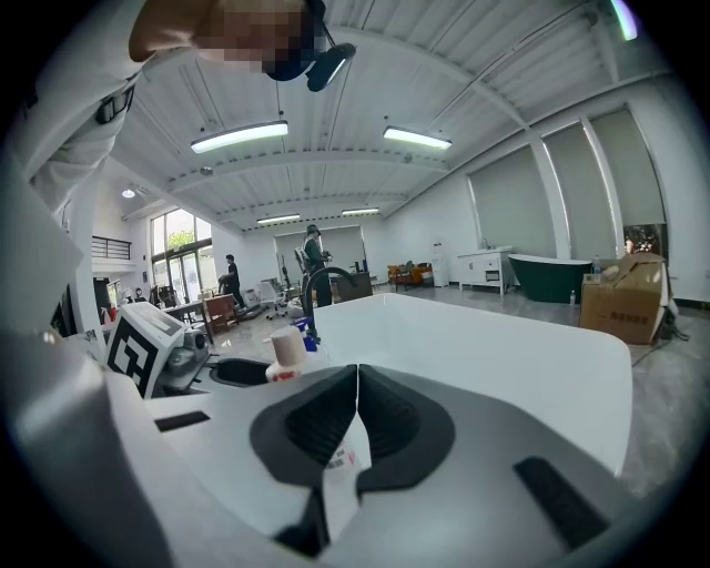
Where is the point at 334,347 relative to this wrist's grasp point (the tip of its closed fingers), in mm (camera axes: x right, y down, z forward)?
(-204, 512, 1273)

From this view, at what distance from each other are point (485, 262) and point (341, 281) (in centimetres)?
276.7

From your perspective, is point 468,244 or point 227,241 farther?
point 227,241

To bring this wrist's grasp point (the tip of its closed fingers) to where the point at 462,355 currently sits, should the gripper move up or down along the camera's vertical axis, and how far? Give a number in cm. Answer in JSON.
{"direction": "down", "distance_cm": 34.0}

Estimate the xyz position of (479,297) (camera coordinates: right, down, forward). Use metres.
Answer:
(2.319, 0.296, 2.791)

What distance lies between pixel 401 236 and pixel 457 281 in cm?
276.2

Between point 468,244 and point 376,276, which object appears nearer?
point 468,244

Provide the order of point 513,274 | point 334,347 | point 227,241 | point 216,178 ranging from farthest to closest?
point 227,241
point 513,274
point 216,178
point 334,347

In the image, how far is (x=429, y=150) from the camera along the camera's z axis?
2.799 metres

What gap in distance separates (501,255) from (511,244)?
529 mm

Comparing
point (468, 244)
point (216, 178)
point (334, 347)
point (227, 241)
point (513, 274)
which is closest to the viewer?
point (334, 347)

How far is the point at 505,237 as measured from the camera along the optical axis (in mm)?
2725

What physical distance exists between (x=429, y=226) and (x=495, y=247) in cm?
211.1

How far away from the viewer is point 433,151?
2.845 m

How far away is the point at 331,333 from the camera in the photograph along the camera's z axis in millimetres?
1379

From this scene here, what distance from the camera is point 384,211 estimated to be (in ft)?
18.498

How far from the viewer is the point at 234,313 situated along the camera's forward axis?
147.83 inches

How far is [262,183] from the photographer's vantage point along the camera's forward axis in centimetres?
305.4

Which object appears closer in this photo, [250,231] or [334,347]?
[334,347]

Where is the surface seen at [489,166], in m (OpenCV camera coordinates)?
(2.774, -2.451, 2.566)

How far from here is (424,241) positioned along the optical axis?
5.059 m

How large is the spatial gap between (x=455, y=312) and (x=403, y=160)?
120.76 inches

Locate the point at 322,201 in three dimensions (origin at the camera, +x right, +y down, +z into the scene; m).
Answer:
(-1.072, -2.380, 4.554)

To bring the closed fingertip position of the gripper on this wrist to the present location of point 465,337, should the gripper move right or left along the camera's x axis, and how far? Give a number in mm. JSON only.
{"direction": "right", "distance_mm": 553}

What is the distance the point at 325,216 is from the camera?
517.9 centimetres

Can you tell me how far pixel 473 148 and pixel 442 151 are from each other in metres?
0.677

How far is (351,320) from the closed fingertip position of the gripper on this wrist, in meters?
1.336
